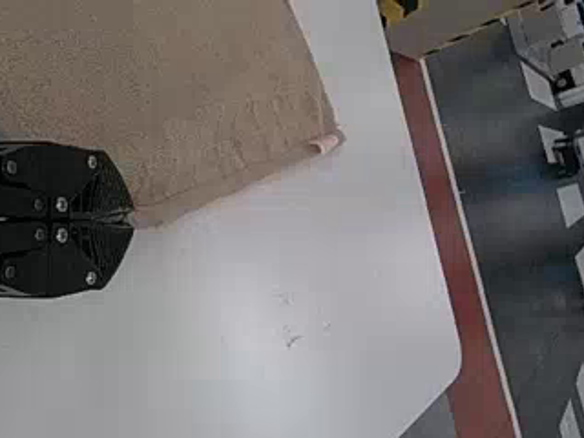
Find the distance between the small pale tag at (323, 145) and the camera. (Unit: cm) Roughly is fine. 41 cm
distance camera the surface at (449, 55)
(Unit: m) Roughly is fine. 3.59 m
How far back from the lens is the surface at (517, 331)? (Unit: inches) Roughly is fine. 131 in
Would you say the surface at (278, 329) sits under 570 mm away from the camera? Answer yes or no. yes
